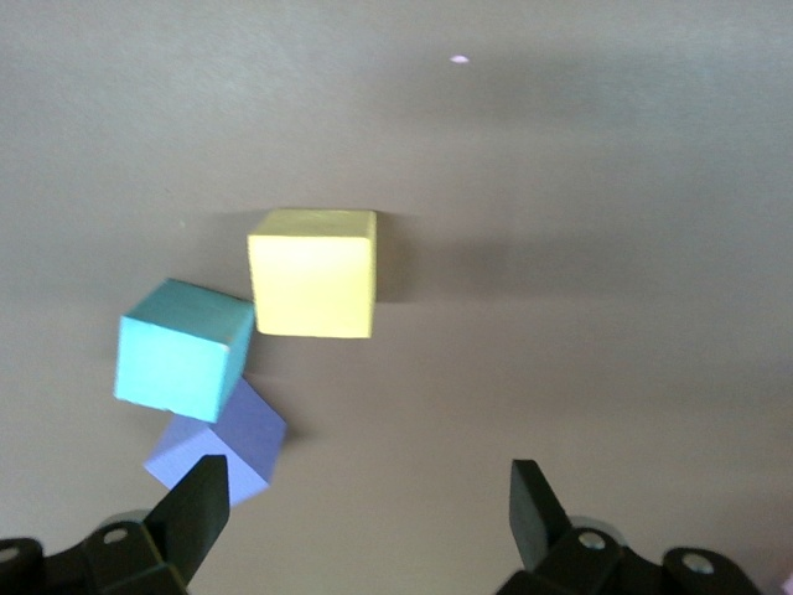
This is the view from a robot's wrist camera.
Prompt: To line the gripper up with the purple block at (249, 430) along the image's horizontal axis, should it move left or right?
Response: Left

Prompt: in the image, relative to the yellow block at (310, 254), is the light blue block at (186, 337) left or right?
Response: Left

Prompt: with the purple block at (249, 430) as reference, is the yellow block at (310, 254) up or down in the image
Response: Up

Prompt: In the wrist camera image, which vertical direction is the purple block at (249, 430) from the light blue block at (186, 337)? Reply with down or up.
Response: Down

